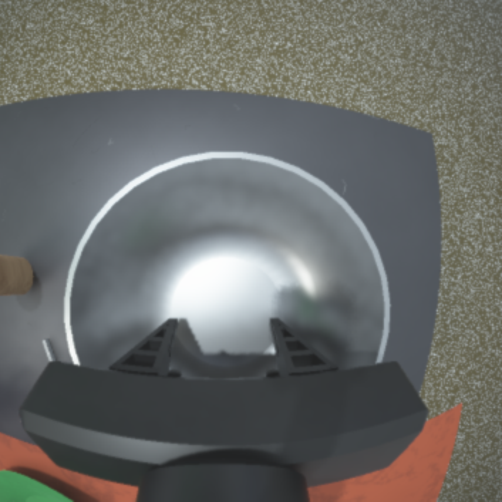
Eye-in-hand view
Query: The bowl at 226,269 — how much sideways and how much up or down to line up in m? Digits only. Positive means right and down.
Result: +0.002, -0.020
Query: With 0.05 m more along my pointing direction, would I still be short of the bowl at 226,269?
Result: No
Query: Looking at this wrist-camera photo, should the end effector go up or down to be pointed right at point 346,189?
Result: up
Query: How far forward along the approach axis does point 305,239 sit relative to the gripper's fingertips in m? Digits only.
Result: 0.017
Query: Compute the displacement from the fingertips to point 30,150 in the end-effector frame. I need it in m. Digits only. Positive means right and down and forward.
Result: -0.158, -0.094, +0.074
